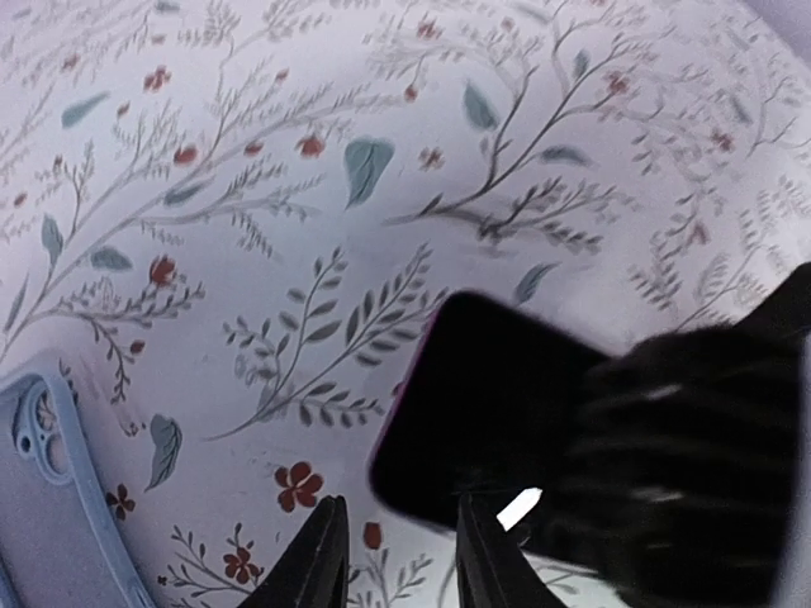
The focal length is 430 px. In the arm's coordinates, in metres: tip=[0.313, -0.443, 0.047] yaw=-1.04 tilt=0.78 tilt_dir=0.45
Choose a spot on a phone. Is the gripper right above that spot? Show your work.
Phone: at (483, 417)
Spot straight below the gripper: (393, 496)
Offset right in the picture ≈ 0.029 m
Offset up in the picture ≈ 0.026 m
Picture right, in the arm's axes = (cos(yaw), sin(yaw)) = (cos(-1.04), sin(-1.04)) = (0.506, -0.862)
Picture up, in the arm's axes = (-sin(yaw), cos(yaw)) = (0.862, 0.506)
Move = offset right × picture right + offset up × picture up = 0.029 × (0.506, -0.862) + 0.026 × (0.862, 0.506) = (0.037, -0.012) m
New position = tip + move = (0.313, -0.443) + (0.037, -0.012) = (0.350, -0.455) m
Distance to move = √(0.037² + (-0.012)²) = 0.039 m
Lined up (within 0.02 m)? 0.039 ≥ 0.02, so no
